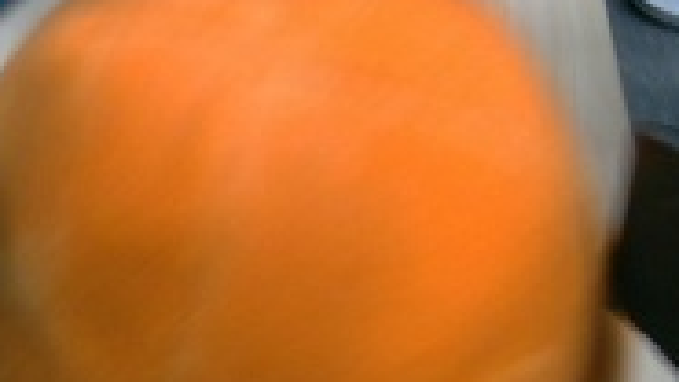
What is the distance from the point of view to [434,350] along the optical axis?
0.081 meters

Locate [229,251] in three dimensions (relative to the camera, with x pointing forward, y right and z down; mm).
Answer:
(88, -12, 7)

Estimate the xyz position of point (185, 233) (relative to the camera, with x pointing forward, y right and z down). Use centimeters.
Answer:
(8.9, -1.8, 0.5)

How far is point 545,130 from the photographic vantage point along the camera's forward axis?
9.4 cm

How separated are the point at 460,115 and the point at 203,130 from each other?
28 mm

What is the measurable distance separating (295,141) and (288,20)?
0.074 ft

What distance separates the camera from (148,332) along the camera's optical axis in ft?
0.257

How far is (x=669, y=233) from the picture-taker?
95mm

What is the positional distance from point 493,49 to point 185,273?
0.142ft

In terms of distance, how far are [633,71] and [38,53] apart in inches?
57.74

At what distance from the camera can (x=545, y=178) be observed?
0.297 feet

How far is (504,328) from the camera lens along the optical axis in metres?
0.085

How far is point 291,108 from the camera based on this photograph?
0.080 m

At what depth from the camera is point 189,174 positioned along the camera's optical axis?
90mm

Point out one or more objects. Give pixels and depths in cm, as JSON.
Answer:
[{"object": "orange", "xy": [266, 255], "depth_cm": 8.6}]
